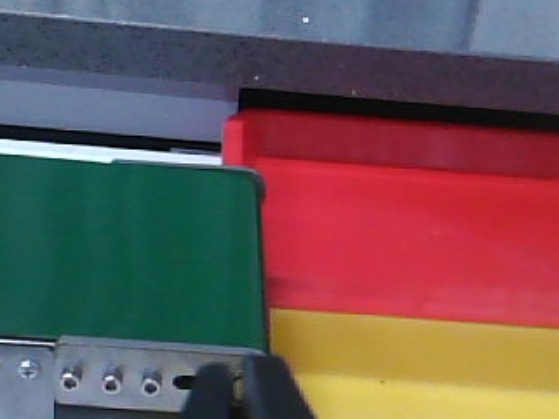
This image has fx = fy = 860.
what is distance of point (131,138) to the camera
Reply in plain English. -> In camera coordinates, point (131,138) has a depth of 0.632 meters.
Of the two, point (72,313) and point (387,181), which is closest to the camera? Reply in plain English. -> Out of point (72,313) and point (387,181), closest to the camera is point (72,313).
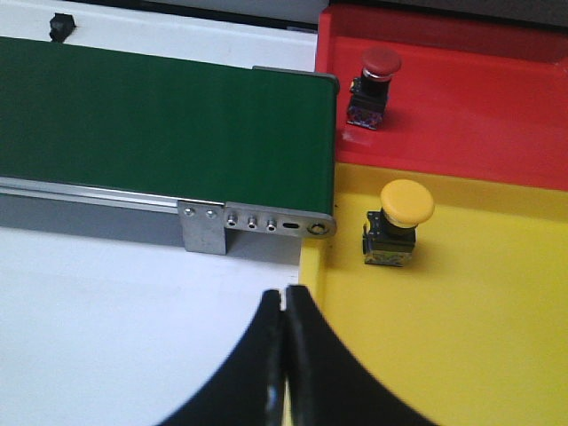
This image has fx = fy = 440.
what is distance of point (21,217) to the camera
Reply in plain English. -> In camera coordinates, point (21,217) has a depth of 0.368 meters.
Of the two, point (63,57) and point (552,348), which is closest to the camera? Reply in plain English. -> Out of point (63,57) and point (552,348), closest to the camera is point (552,348).
